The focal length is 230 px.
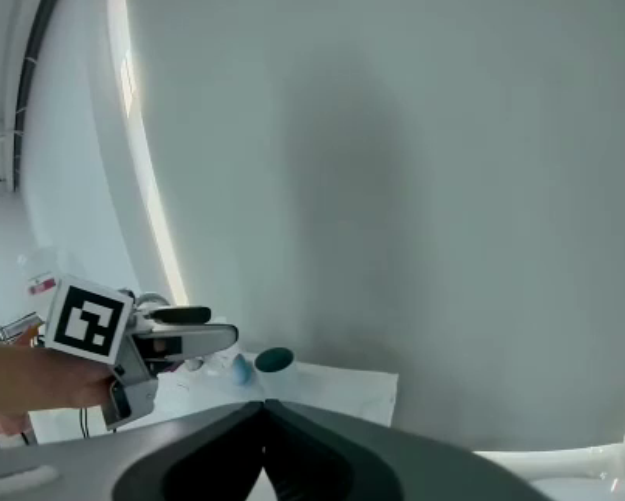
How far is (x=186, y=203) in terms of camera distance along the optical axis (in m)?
0.694

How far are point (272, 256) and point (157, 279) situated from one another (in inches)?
19.10

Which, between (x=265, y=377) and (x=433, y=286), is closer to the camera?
(x=265, y=377)

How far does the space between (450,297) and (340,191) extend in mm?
318

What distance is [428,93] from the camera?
39.3 cm

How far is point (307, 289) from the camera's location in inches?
23.65

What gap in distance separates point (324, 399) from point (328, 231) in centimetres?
36.1

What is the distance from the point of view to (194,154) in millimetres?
628

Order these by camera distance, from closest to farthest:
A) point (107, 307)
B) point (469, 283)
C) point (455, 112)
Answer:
point (107, 307)
point (455, 112)
point (469, 283)

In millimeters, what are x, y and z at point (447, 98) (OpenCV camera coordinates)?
(252, -277, 384)

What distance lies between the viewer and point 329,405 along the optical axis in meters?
0.409

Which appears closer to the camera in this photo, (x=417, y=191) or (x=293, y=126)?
(x=417, y=191)

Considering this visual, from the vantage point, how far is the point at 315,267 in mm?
577

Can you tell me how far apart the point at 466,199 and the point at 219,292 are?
2.365ft

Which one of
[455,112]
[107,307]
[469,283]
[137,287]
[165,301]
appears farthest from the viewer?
[137,287]

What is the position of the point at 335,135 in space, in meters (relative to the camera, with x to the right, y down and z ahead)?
(0.053, -0.237, 0.478)

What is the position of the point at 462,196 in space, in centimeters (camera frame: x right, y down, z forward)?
(28.1, -10.5, 42.0)

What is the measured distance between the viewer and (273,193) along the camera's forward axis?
1.860 feet

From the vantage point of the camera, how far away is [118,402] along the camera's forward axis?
0.156m

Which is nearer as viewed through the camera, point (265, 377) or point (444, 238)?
point (265, 377)

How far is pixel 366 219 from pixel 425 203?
12.0cm

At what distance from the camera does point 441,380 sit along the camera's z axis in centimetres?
51.4

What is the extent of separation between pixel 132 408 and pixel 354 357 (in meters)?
0.542
